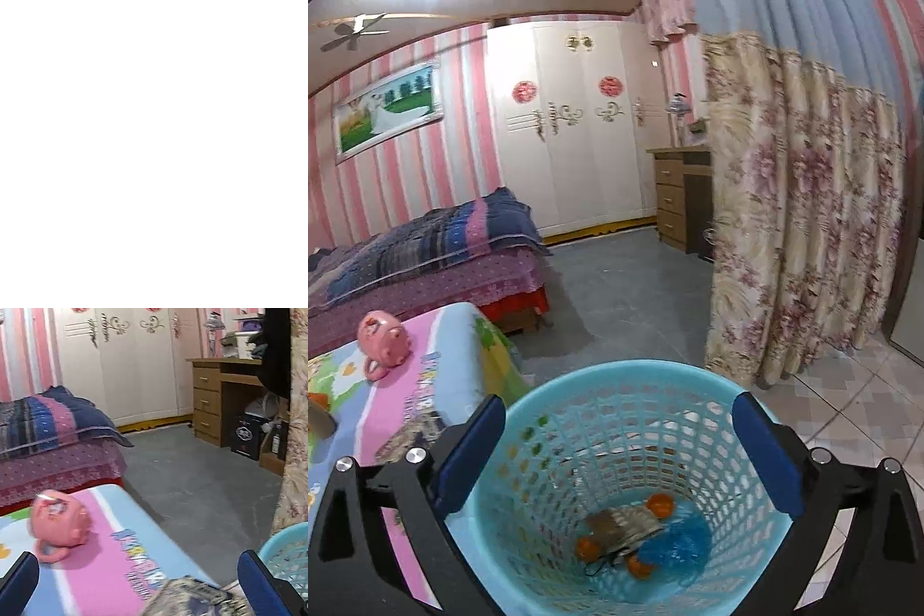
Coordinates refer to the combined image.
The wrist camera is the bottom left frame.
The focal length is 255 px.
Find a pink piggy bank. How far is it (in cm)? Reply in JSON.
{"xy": [61, 521], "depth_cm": 32.4}
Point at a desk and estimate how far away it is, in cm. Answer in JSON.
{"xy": [223, 400], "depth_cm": 184.0}
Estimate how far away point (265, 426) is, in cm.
160.2
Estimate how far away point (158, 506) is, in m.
1.337
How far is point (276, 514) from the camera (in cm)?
76.7
